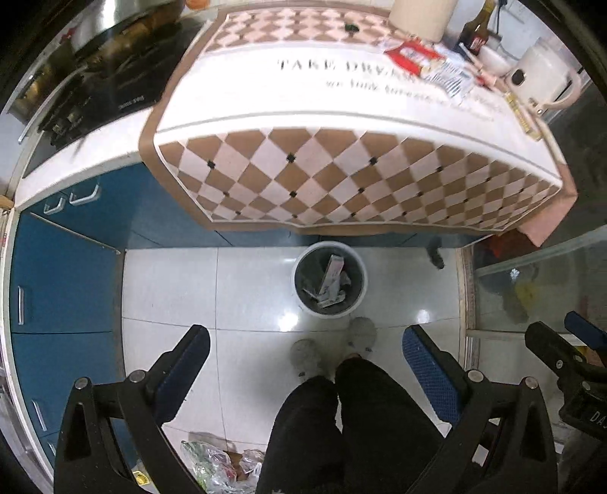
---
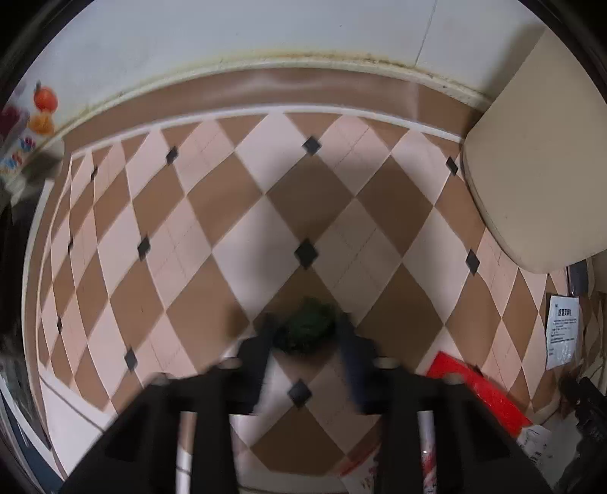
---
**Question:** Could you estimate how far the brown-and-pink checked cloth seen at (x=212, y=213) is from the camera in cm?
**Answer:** 17.1

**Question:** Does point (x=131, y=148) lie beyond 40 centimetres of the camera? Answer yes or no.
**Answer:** No

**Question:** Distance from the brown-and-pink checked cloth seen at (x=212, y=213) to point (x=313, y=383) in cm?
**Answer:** 14.6

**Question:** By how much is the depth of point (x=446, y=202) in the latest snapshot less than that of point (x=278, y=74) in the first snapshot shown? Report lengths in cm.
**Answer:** 11.1

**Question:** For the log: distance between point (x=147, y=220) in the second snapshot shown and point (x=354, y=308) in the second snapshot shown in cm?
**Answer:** 18.6

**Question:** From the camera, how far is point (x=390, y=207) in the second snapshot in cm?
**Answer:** 16.9

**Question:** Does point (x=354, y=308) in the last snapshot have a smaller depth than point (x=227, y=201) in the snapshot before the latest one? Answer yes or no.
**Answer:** Yes

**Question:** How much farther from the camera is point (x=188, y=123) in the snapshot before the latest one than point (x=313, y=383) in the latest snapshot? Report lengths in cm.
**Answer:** 12.0

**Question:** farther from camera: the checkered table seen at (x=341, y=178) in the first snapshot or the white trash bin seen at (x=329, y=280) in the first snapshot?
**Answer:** white trash bin

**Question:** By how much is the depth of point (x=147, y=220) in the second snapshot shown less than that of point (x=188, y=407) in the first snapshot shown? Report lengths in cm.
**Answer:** 68.8

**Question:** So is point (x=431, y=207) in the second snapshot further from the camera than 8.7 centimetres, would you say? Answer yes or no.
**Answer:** Yes

